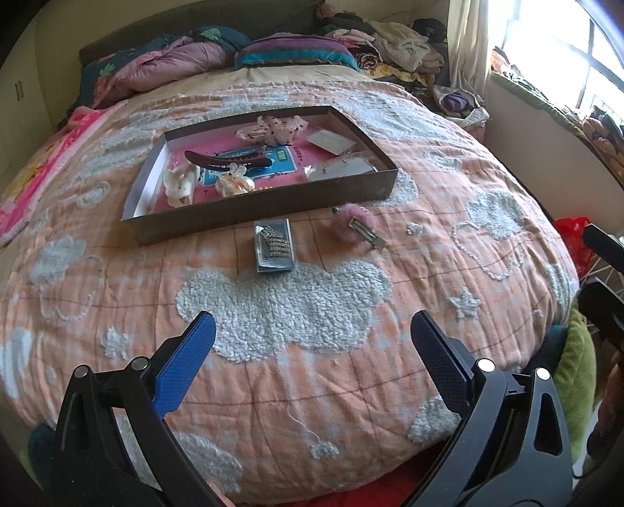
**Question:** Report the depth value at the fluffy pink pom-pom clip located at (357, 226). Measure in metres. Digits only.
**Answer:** 0.207

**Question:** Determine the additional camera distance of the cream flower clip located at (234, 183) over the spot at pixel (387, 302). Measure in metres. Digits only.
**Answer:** 0.045

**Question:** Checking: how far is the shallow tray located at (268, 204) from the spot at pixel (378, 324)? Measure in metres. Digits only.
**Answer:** 0.147

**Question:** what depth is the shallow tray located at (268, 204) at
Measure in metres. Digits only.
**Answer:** 0.226

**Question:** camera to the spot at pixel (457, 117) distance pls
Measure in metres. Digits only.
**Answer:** 1.108

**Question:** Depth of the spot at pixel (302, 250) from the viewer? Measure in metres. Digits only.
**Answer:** 0.220

